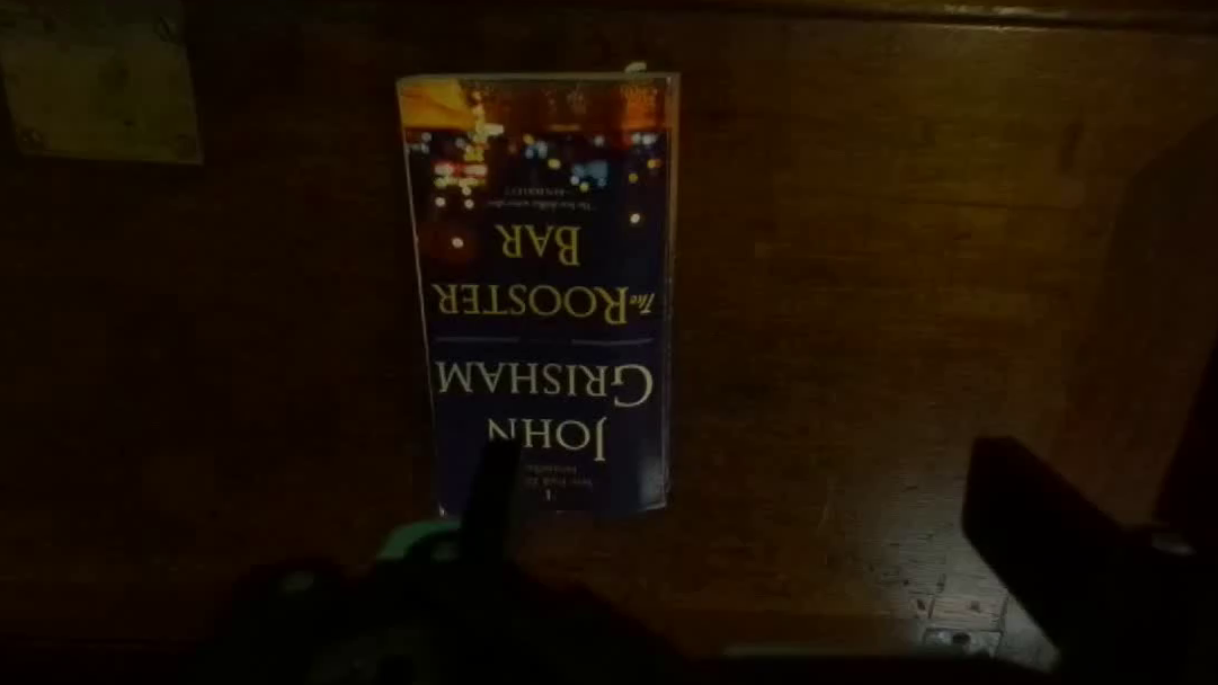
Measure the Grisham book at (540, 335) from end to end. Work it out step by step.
True size ≈ 19.7 cm
Opposite edges: (537, 75), (543, 508)
Size in pixels = sqrt((543 - 537)^2 + (508 - 75)^2) = 433 px
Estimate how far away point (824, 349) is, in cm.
38.4
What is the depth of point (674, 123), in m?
0.327
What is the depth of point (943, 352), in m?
0.383
